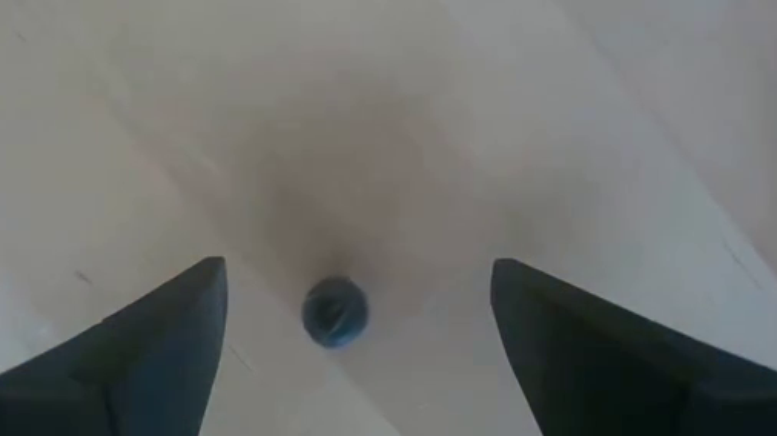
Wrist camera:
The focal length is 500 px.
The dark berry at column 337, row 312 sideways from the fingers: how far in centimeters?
0.8cm to the left

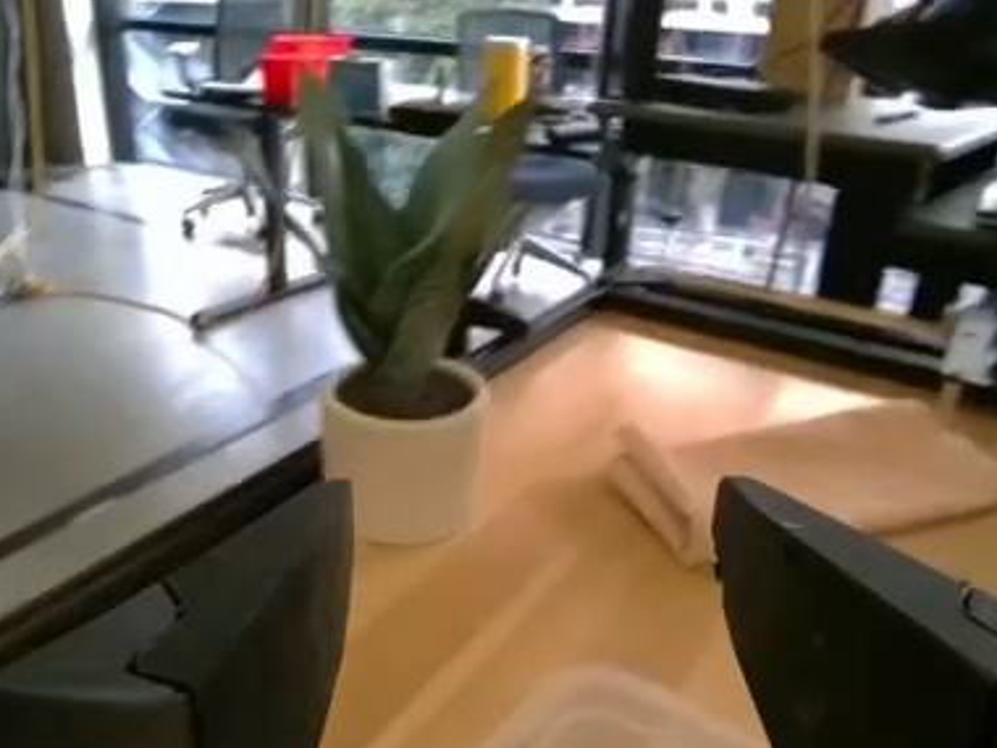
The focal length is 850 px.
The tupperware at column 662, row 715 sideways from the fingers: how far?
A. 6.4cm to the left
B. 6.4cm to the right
B.

